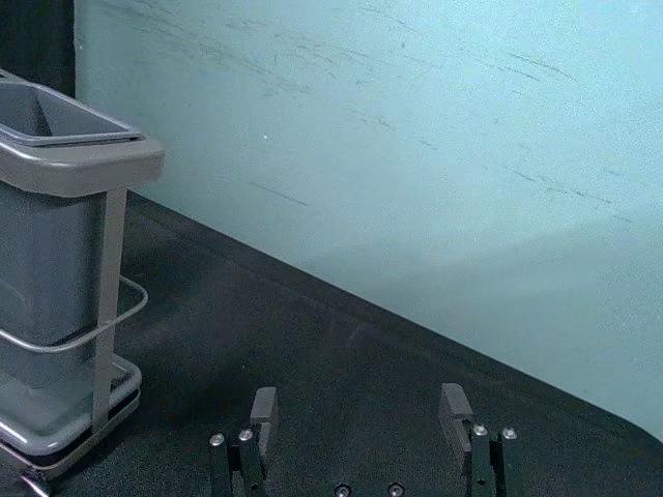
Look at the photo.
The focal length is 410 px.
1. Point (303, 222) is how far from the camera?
29.1 inches.
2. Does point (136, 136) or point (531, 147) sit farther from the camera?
Point (531, 147).
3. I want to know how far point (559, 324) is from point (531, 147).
11.5 inches.
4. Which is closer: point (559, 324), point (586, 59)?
Point (586, 59).
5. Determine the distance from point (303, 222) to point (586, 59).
19.0 inches.
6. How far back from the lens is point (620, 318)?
24.7 inches.
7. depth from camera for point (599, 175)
22.3 inches.
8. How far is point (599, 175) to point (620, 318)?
9.1 inches.
